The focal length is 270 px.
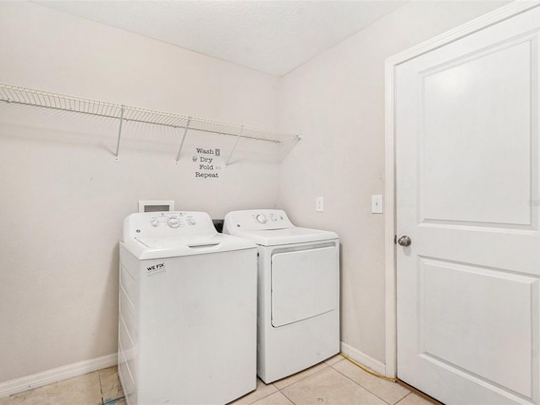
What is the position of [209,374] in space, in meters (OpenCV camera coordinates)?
(-0.33, 0.92, 1.44)

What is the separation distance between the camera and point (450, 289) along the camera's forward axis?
5.07ft

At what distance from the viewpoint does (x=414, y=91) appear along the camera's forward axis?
1.69 meters

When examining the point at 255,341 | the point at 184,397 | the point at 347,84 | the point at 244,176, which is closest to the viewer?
the point at 184,397

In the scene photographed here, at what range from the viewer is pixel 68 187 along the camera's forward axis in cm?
173

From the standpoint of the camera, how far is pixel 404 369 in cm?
172

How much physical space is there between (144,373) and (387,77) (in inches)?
86.3

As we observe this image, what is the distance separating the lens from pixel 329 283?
1.99m

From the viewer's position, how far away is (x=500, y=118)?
1366mm

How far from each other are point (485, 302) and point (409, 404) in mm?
714

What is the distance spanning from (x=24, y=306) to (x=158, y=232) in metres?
0.91

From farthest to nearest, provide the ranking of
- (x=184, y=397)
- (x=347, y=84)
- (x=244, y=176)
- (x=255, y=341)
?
(x=244, y=176), (x=347, y=84), (x=255, y=341), (x=184, y=397)

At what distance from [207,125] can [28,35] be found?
1238 mm

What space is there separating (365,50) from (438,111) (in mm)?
731

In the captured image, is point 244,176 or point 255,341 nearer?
point 255,341

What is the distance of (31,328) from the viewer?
5.30ft

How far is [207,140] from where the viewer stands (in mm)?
2301

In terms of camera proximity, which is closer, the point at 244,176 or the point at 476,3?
the point at 476,3

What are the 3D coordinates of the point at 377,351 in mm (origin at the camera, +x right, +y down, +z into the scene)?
(725, 1008, 1862)

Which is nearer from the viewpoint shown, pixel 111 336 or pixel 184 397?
pixel 184 397

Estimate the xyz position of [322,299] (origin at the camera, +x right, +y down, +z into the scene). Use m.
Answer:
(0.37, 0.70, 1.94)

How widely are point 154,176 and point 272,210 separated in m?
1.02

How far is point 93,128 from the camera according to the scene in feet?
5.96
